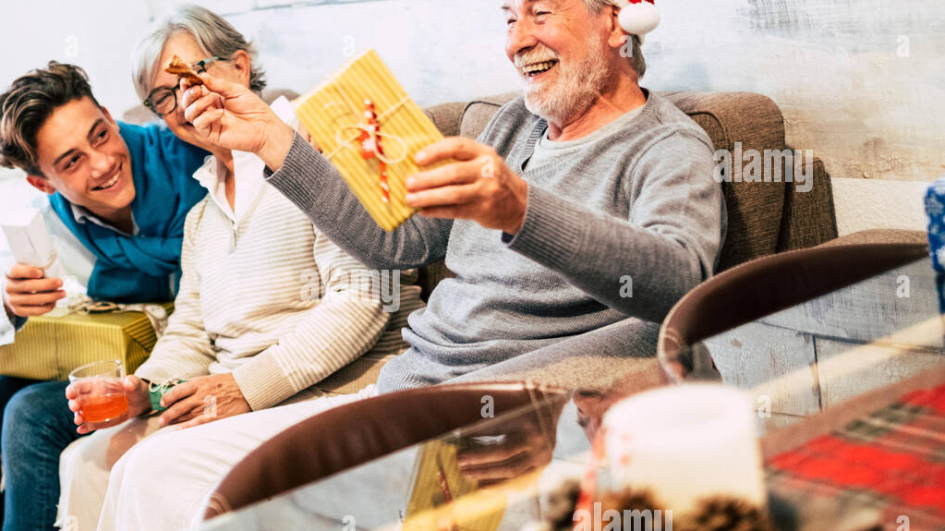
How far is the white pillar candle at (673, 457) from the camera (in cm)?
73.1
